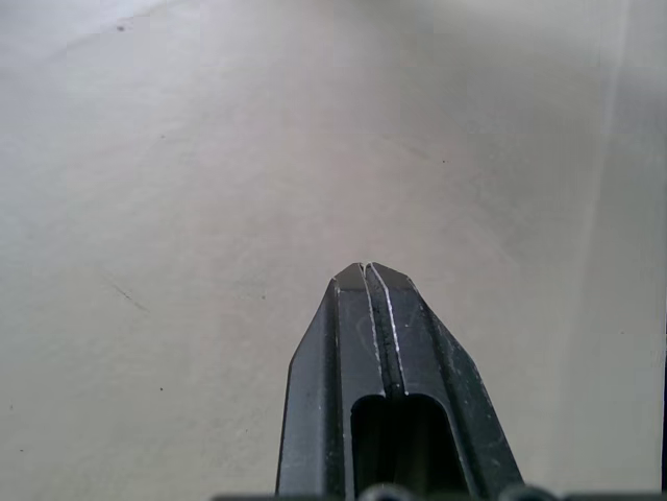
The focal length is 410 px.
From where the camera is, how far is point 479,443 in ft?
0.186

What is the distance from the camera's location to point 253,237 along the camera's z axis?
178 millimetres

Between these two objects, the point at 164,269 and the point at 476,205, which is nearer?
the point at 164,269

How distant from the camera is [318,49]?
0.856ft

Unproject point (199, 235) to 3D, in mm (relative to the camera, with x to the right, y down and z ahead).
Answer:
(-57, -6, 172)

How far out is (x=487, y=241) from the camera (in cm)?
20.9

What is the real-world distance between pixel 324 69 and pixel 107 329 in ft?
0.623

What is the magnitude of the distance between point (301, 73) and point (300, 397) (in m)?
0.223

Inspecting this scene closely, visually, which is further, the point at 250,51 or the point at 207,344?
the point at 250,51

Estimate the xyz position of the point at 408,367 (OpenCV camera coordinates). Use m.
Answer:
(0.011, 0.018, 0.063)

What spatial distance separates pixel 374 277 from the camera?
80 millimetres

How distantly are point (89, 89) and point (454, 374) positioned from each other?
0.219 m

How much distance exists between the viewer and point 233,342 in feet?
0.504

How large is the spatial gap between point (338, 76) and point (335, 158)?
69 mm

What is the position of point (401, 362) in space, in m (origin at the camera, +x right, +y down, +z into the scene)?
(0.010, 0.017, 0.063)

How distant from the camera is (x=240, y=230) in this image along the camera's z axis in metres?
0.179

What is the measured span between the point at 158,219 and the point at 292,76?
0.403 ft

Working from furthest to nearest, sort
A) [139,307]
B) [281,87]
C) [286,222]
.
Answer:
[281,87] → [286,222] → [139,307]

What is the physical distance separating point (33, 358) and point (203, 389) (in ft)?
0.184

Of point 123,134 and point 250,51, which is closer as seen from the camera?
point 123,134

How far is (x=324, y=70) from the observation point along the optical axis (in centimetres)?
25.1

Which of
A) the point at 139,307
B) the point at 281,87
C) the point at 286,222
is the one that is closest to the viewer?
the point at 139,307

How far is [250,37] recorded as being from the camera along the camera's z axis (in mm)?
251
